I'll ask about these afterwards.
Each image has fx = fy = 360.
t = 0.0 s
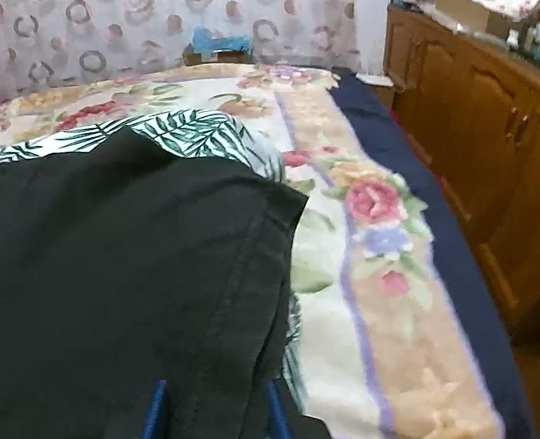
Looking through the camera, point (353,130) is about 89.0 cm away.
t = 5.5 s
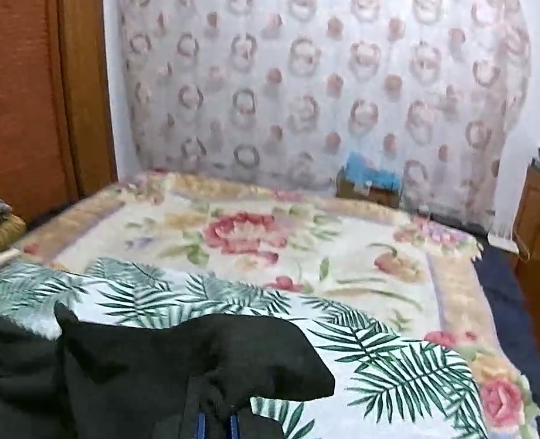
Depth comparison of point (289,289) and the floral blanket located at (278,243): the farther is the floral blanket located at (278,243).
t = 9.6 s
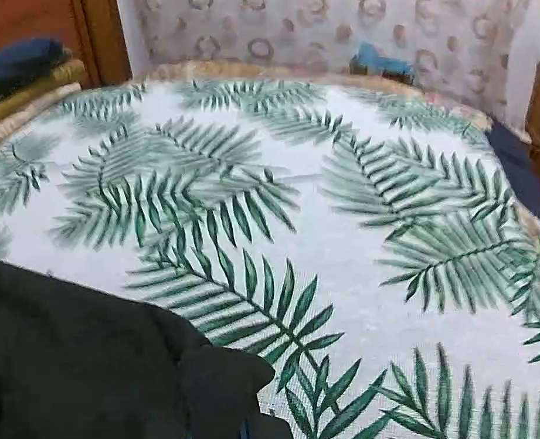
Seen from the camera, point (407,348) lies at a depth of 13.8 cm.
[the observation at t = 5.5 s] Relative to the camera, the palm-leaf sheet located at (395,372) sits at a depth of 25.3 cm.
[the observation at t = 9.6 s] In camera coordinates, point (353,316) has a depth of 15.0 cm.
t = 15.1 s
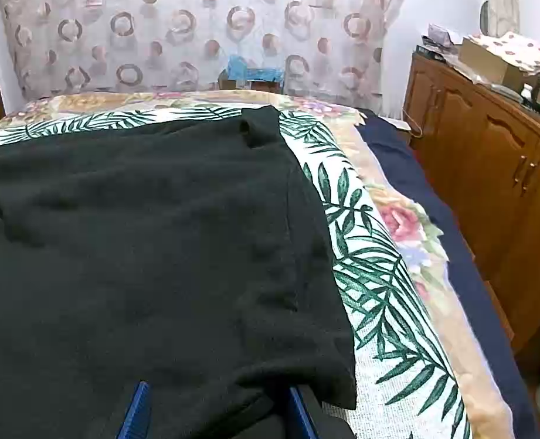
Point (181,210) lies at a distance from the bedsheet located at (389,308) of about 11.3 cm.
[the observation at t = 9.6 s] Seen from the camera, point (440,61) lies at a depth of 171.1 cm.
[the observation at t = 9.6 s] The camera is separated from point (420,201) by 21.6 cm.
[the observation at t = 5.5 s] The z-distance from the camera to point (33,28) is 91.2 cm.
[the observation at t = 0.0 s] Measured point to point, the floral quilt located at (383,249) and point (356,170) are 21.7 cm apart.
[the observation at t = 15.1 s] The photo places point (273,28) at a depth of 173.1 cm.
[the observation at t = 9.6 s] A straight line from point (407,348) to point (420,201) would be 10.7 cm long.
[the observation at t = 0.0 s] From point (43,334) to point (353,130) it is 85.7 cm.
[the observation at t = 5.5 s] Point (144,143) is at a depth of 215.2 cm.
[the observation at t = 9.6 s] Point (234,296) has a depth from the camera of 15.7 cm.
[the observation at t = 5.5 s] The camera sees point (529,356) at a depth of 63.5 cm.
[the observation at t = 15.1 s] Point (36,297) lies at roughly 13.7 cm from the camera.
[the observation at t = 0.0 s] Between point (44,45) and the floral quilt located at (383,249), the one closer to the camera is the floral quilt located at (383,249).
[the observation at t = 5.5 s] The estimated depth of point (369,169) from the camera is 184.6 cm.
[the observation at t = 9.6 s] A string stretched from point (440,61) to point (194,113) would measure 187.5 cm.
